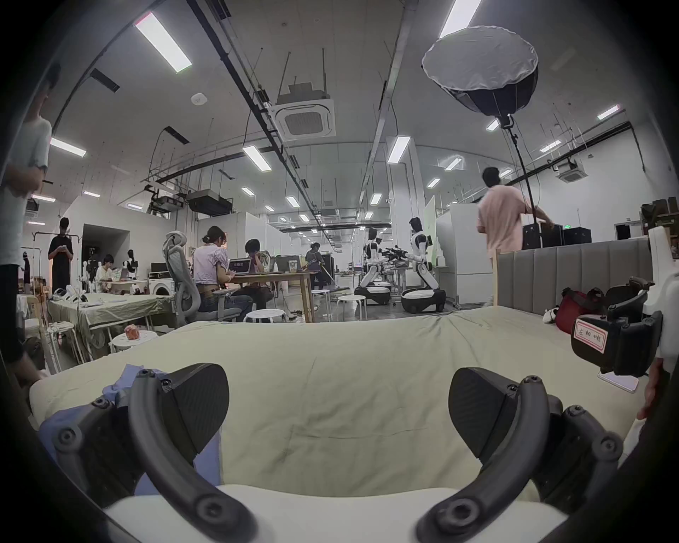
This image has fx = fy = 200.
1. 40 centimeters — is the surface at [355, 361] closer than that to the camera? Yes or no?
No
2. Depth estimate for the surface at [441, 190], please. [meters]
That's 6.494 meters.
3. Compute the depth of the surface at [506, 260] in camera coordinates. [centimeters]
I'd say 96.0 centimeters.
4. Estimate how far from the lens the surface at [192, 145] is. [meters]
Close to 4.175 meters.
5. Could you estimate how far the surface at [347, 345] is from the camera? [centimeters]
It's 72.2 centimeters away.
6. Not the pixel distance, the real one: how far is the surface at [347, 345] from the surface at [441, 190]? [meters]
Close to 7.649 meters.
